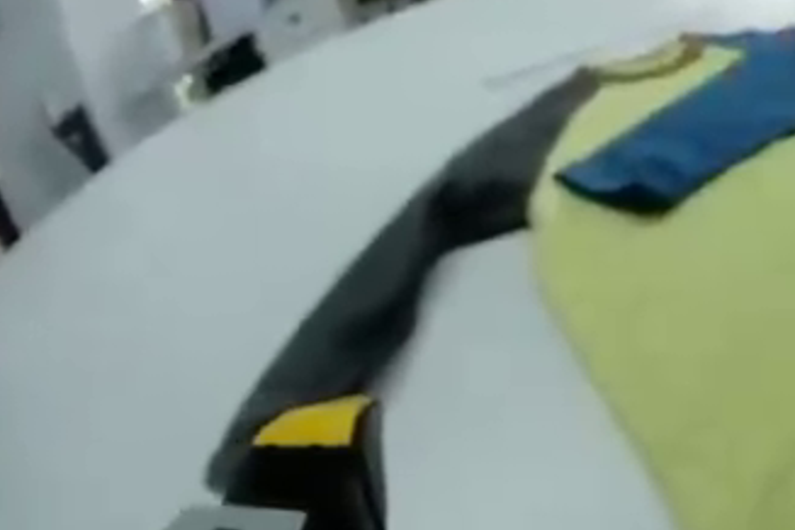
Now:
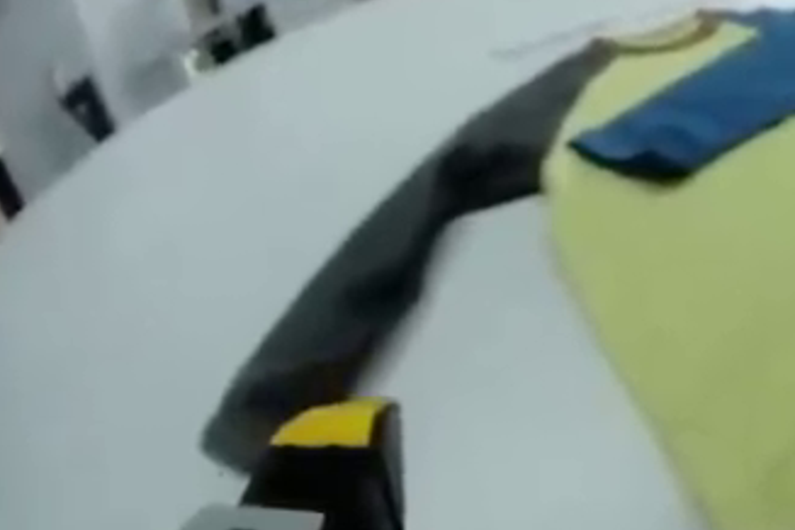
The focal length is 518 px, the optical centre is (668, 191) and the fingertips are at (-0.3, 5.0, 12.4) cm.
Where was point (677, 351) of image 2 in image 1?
[665, 382]
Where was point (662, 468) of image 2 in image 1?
[650, 495]
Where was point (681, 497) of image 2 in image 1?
[670, 523]
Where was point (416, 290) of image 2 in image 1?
[409, 326]
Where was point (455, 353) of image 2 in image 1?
[448, 388]
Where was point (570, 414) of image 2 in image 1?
[560, 446]
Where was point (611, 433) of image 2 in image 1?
[600, 464]
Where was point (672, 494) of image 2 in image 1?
[660, 521]
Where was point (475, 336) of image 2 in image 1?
[467, 371]
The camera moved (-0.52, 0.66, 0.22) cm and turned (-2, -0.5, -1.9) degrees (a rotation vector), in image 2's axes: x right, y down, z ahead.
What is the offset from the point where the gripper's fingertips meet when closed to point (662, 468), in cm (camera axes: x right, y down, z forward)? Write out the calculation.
In image 1: (650, 495)
Lens distortion: too large to triangulate
Depth ≈ 17.4 cm
Right of the camera ≈ -0.2 cm
Down from the camera ≈ 10.3 cm
From the fingertips = (right, down, depth) - fingertips = (-0.2, 10.3, 17.4) - (-0.3, 5.0, 12.4) = (0.1, 5.3, 5.0) cm
Would closing now pinch that exact spot? no
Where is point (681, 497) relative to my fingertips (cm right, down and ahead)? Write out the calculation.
In image 1: (670, 523)
Lens distortion: too large to triangulate
Depth ≈ 16.4 cm
Right of the camera ≈ 0.5 cm
Down from the camera ≈ 11.1 cm
From the fingertips = (right, down, depth) - fingertips = (0.5, 11.1, 16.4) - (-0.3, 5.0, 12.4) = (0.8, 6.1, 4.0) cm
Would closing now pinch that exact spot? no
